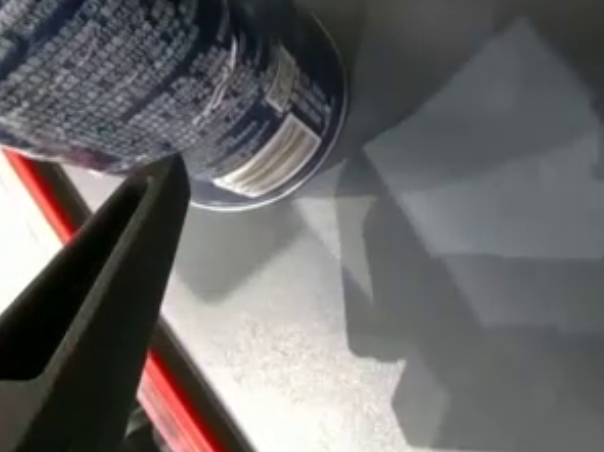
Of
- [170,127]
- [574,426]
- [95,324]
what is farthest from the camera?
[574,426]

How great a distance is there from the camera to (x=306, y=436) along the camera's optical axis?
0.204 meters

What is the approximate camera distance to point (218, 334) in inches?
8.44

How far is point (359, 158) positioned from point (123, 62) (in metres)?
0.105

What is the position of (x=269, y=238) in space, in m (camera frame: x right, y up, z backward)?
(-0.009, -0.004, -0.213)

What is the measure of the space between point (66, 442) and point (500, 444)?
0.138 metres

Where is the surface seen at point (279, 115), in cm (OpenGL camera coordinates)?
(-0.5, 2.7, -16.2)

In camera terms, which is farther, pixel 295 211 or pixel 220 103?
pixel 295 211

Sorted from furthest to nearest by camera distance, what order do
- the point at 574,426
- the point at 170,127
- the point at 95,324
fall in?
the point at 574,426 → the point at 170,127 → the point at 95,324

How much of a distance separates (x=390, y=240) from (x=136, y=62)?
10.7 cm

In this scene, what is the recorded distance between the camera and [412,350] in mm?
196

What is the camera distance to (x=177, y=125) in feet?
0.438

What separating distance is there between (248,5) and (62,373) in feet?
0.274

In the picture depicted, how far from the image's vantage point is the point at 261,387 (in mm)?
209

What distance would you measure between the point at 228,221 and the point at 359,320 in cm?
5.2

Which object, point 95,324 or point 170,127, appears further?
point 170,127

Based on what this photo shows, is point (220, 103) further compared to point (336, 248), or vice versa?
point (336, 248)

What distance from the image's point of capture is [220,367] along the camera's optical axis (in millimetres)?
213

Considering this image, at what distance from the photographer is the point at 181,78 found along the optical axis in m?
0.123

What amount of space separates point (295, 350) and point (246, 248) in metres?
0.035

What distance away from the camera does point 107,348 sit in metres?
0.094

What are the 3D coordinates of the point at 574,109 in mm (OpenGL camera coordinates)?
(77, 33, -178)

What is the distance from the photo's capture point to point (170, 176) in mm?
119
